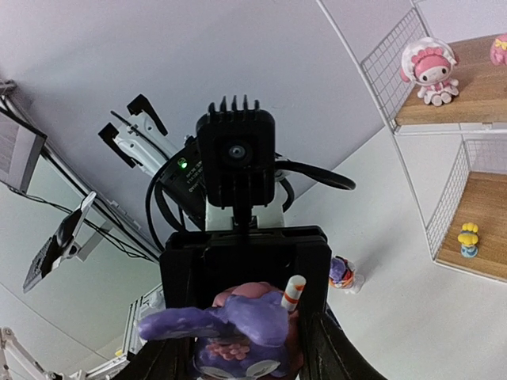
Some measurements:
From which side of the photo should a sideways-moving cover start so that the yellow toy stays visible longer than the purple long-eared bunny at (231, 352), left or right?
a: right
b: left
Answer: b
Taking x as the pixel column, increasing rightward, which object would argmin over x return: the yellow toy or the purple ear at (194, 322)?
a: the yellow toy
b: the purple ear
Answer: b
